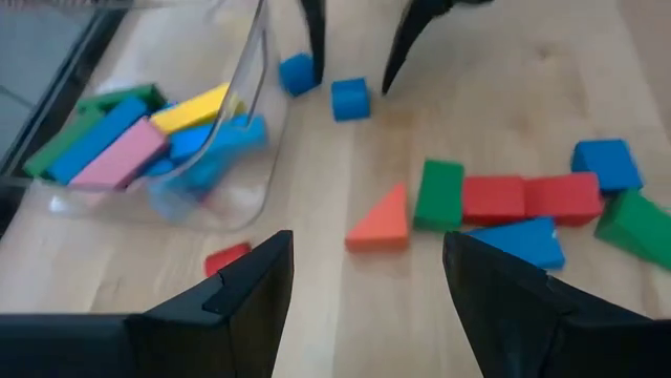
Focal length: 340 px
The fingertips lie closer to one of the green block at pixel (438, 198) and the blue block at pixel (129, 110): the green block.
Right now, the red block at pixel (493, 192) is six inches from the gripper tips.
